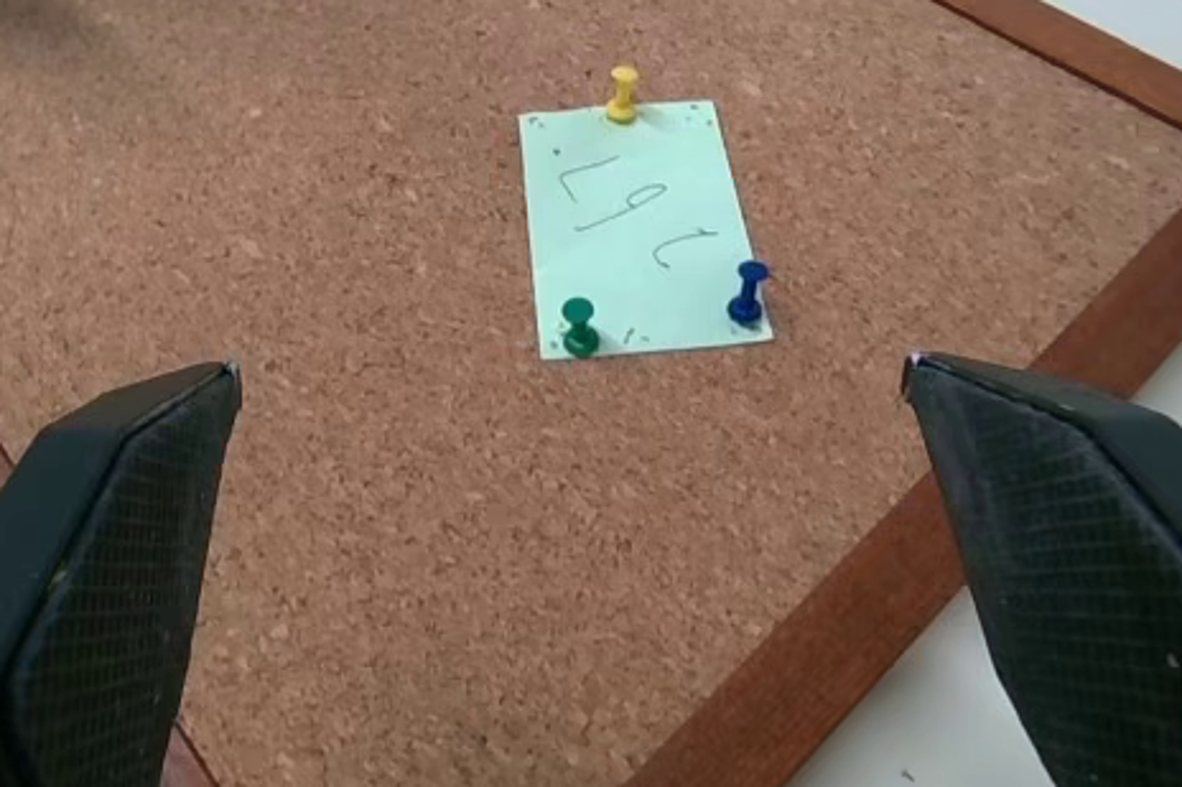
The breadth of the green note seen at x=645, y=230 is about 50 mm.
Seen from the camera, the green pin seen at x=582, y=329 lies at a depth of 219 mm.
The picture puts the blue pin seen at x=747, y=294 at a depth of 220 mm.
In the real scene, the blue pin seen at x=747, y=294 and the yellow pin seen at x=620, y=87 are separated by 66 mm, point to point.
